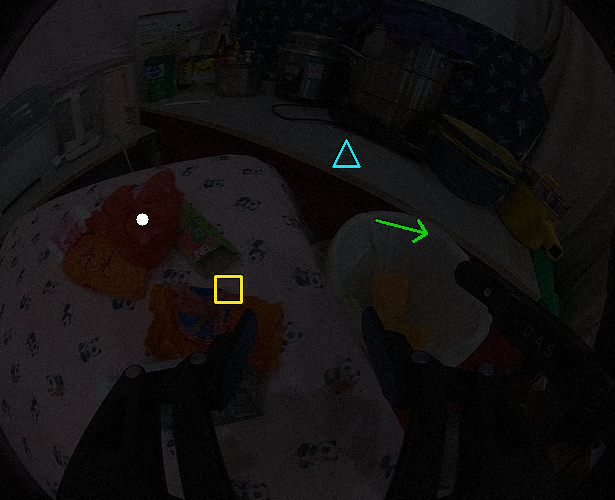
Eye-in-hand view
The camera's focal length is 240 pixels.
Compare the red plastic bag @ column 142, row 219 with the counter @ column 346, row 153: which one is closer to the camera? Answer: red plastic bag
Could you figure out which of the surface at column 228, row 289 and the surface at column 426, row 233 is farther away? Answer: surface at column 426, row 233
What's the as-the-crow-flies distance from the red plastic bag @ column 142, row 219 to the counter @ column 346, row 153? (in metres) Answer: 0.387
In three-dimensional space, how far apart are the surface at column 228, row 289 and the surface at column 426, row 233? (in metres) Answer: 0.316
